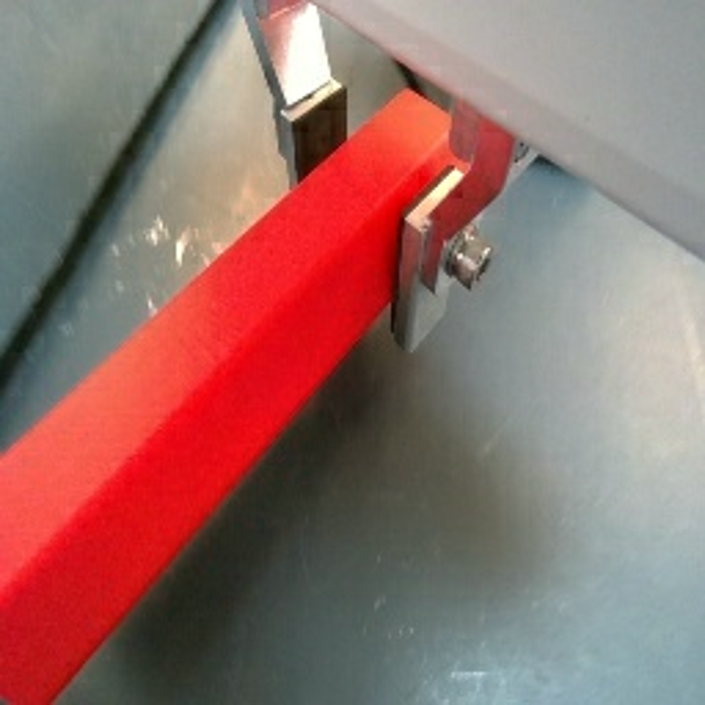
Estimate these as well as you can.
the surface at 301,568 distance from the surface at 172,640 (m) ... 0.04
the surface at 648,53 distance from the surface at 557,582 (m) ... 0.11
the surface at 293,488 distance from the surface at 552,596 (m) ... 0.08
lens-to-surface at 648,53 distance (m) ... 0.05
depth at the surface at 301,568 (m) ... 0.13
